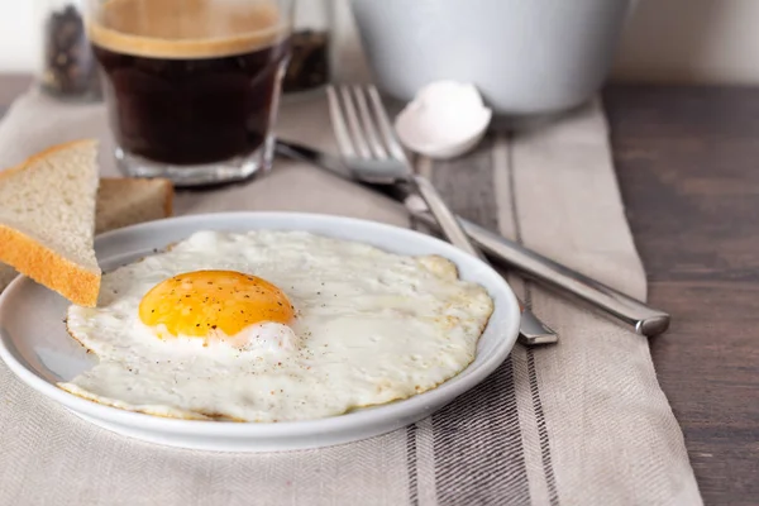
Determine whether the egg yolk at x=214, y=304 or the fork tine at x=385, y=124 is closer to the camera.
the egg yolk
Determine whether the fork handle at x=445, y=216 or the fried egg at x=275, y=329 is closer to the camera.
the fried egg
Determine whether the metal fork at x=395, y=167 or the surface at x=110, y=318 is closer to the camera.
the surface at x=110, y=318
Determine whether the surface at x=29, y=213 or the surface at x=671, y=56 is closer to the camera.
the surface at x=29, y=213
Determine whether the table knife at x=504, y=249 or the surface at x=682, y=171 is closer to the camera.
the table knife at x=504, y=249
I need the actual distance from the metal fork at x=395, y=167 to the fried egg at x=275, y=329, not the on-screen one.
0.162m
